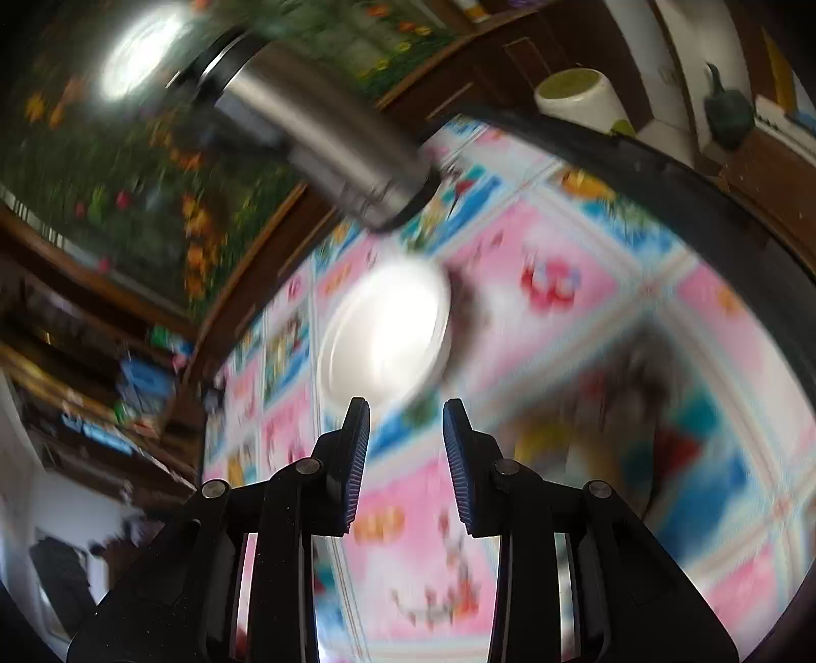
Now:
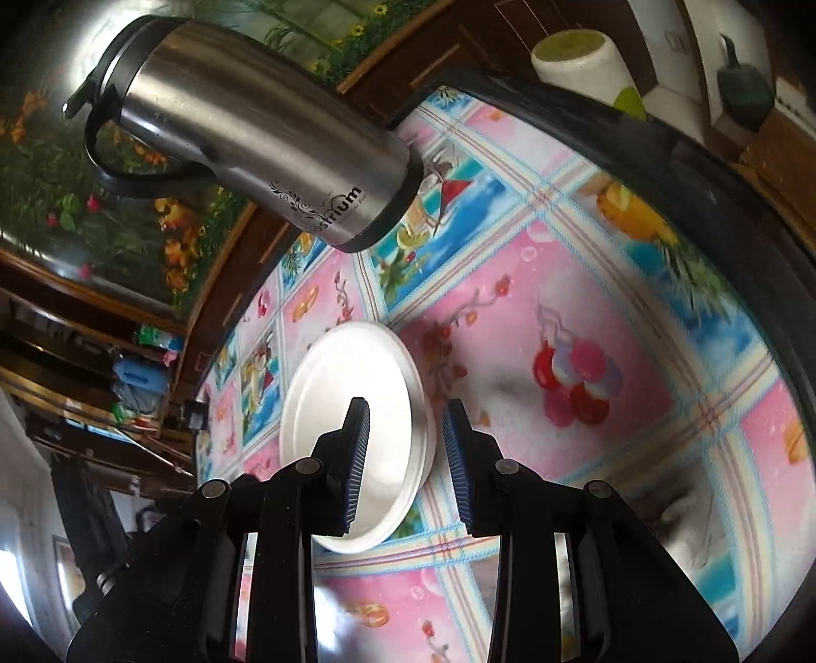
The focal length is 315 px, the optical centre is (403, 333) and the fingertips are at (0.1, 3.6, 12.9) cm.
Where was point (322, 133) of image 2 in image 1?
[368, 137]
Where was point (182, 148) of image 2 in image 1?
[263, 134]
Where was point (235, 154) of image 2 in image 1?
[304, 144]
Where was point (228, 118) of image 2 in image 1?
[301, 116]
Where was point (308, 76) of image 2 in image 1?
[355, 94]
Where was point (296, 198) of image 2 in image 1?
[346, 184]
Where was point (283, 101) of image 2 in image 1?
[341, 109]
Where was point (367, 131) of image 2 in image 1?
[401, 141]
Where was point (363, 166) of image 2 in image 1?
[397, 167]
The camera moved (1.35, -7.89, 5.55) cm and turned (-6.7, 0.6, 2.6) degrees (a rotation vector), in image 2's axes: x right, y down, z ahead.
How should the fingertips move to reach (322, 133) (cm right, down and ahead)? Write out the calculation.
Match in image 1: (368, 137)
Lens distortion: too large to triangulate
Depth by eye ≈ 18.9 cm
Right of the camera ≈ -5.9 cm
Down from the camera ≈ -14.4 cm
From the fingertips = (right, down, depth) − fingertips = (-5.9, -14.4, 18.9) − (0.1, 3.6, 12.9) = (-6.0, -18.0, 6.0) cm
Between the fingers? no
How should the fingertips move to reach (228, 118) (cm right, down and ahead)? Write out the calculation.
Match in image 1: (301, 116)
Lens distortion: too large to triangulate
Depth by eye ≈ 15.3 cm
Right of the camera ≈ -12.0 cm
Down from the camera ≈ -14.7 cm
From the fingertips = (right, down, depth) − fingertips = (-12.0, -14.7, 15.3) − (0.1, 3.6, 12.9) = (-12.1, -18.3, 2.4) cm
Between the fingers? no
